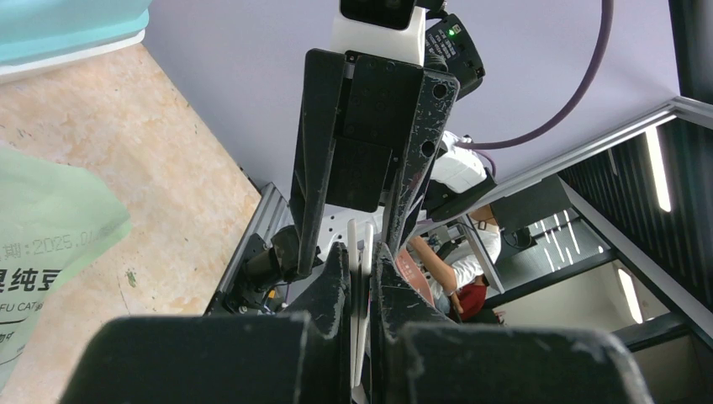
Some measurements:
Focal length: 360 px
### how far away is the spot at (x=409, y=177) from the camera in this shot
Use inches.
7.9 inches

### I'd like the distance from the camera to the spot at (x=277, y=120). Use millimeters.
836 millimeters

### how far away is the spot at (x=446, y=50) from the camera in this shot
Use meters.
0.285 meters

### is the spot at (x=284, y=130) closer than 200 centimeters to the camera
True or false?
true

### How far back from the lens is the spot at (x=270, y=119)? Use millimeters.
835 millimeters

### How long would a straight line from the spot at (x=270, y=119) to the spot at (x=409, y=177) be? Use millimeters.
701 millimeters

